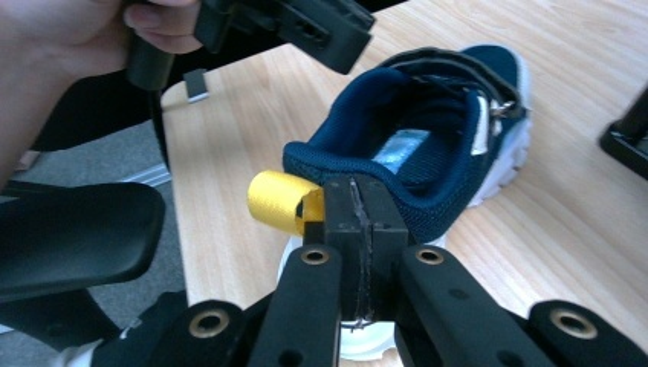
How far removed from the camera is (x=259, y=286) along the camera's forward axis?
19.6 centimetres

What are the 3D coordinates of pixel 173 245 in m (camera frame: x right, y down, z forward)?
(-0.461, 0.193, 1.020)

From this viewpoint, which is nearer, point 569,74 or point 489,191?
point 489,191

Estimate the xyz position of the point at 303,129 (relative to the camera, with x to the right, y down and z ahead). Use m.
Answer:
(-0.016, -0.044, 0.274)

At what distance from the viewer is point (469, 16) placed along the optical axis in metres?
0.341

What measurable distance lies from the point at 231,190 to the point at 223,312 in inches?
7.74

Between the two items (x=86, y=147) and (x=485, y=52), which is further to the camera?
(x=86, y=147)

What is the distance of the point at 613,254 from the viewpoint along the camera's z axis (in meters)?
0.176

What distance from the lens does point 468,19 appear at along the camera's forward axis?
0.337 m

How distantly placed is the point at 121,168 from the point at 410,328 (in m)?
1.417

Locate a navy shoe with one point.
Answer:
(428, 153)

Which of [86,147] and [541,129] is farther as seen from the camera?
[86,147]

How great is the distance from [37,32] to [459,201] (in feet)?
0.753

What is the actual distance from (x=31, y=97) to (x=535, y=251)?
0.306 meters

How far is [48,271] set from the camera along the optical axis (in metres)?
0.244

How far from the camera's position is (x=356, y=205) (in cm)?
8.5

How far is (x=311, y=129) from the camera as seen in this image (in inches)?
10.74

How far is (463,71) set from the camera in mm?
182
